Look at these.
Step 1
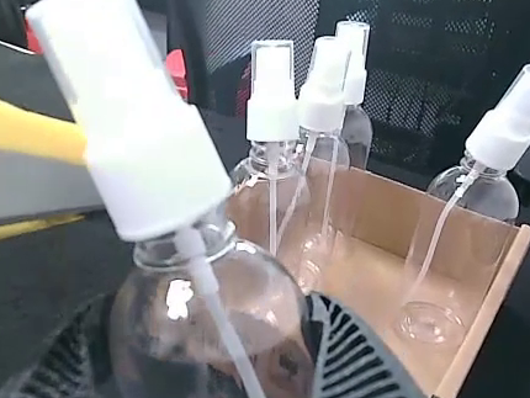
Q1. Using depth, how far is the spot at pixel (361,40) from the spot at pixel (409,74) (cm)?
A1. ~33.9 cm

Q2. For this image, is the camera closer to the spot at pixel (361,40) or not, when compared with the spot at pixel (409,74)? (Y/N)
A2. Y

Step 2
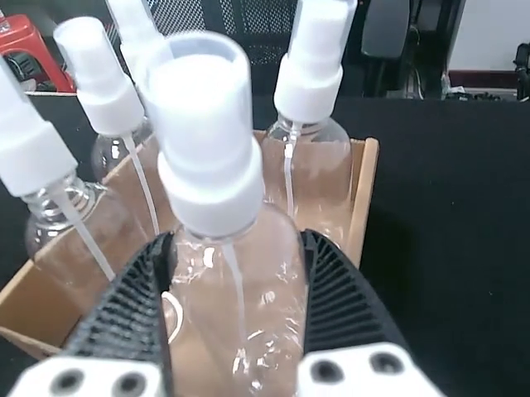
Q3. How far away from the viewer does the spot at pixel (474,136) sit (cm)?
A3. ~28.1 cm

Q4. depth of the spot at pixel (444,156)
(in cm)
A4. ~27.2 cm

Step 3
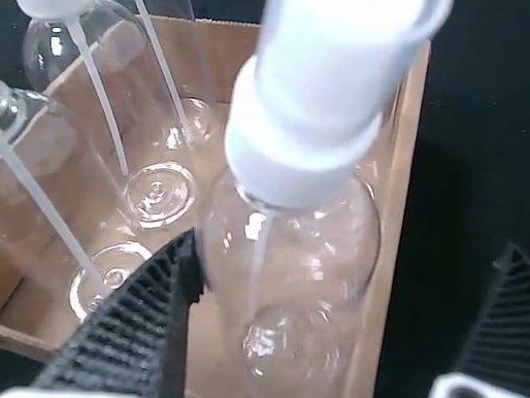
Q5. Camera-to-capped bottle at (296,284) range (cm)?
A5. ~10.6 cm

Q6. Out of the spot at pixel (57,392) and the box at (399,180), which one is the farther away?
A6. The box at (399,180)

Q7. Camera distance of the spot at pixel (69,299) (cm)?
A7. ~19.9 cm

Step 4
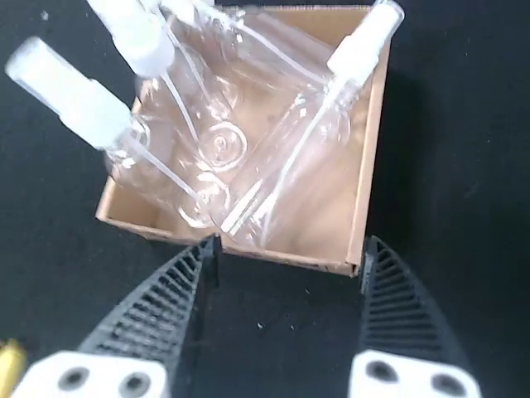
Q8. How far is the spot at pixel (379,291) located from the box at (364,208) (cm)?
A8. ~8.5 cm

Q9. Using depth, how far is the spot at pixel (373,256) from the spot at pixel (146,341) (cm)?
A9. ~7.3 cm

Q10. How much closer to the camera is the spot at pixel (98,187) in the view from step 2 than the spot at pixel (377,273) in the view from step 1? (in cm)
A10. 18.1 cm

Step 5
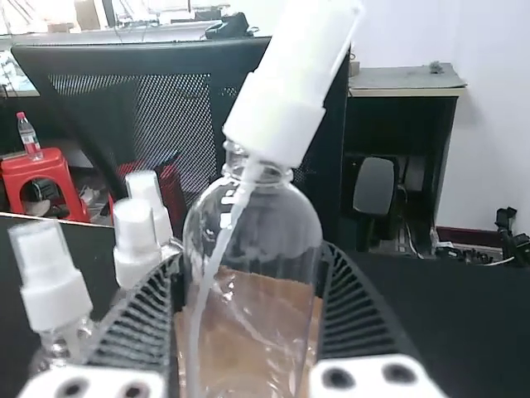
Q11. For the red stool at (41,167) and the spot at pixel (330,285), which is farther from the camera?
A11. The red stool at (41,167)

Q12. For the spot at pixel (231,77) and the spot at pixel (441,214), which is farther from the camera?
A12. The spot at pixel (441,214)

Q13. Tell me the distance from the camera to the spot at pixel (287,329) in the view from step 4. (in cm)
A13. ~22.8 cm

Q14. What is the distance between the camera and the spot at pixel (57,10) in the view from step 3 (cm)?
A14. ~13.3 cm

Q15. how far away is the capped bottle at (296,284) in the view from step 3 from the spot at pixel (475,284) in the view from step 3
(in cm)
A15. ~10.6 cm

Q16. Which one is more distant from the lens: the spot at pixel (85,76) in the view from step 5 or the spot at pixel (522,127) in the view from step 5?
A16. The spot at pixel (522,127) in the view from step 5

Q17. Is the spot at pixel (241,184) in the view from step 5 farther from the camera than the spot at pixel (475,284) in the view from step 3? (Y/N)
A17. N

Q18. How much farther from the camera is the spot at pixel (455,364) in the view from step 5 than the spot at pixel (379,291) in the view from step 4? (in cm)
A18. 14.9 cm

